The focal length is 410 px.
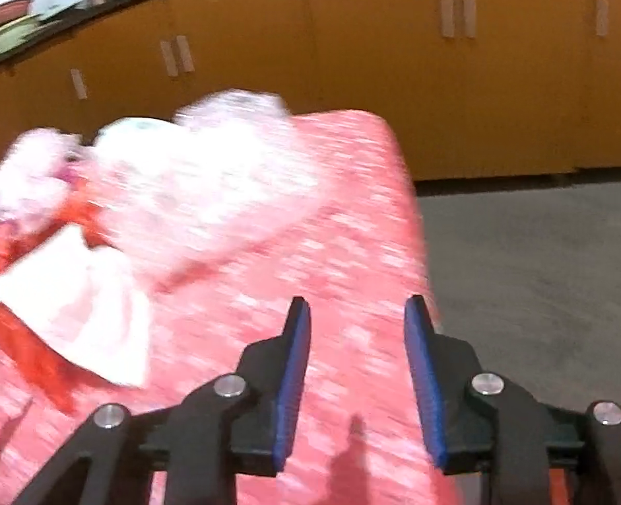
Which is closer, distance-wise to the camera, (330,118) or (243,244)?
(243,244)

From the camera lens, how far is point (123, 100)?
1114mm

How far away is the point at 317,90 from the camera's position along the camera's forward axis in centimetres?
101.8

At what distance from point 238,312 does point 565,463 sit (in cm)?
22.6

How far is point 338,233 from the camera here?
31.1 cm

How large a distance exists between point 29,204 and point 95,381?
0.516ft

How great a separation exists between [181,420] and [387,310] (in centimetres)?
18.4

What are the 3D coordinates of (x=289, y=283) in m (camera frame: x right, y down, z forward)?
(-0.015, 0.021, 0.278)

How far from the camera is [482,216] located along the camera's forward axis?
3.523ft

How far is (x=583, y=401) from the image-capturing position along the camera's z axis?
1.950 ft

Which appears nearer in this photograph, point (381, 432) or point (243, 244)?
point (381, 432)

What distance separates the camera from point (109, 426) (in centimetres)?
7.1

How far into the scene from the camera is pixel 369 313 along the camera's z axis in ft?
0.799

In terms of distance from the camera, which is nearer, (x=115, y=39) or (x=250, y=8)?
(x=250, y=8)

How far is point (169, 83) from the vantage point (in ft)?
3.471

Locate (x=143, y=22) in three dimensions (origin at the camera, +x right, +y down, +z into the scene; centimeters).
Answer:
(-49.5, -62.8, 94.5)

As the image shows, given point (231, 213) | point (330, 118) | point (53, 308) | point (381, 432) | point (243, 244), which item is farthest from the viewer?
point (330, 118)

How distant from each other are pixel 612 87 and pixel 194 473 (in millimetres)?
1261

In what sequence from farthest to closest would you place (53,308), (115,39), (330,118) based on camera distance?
1. (115,39)
2. (330,118)
3. (53,308)

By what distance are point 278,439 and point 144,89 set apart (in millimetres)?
1235

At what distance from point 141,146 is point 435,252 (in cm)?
83.7

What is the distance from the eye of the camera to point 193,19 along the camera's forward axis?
3.049 ft

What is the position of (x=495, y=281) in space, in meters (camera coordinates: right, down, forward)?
(0.431, 0.076, 0.884)
